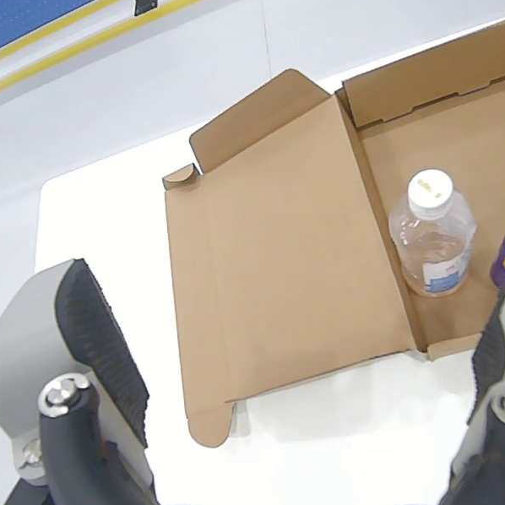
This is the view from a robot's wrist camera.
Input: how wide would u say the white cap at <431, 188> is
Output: 1.2 inches
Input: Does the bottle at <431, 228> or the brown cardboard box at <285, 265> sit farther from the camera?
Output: The brown cardboard box
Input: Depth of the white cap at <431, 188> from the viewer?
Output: 10.8 inches
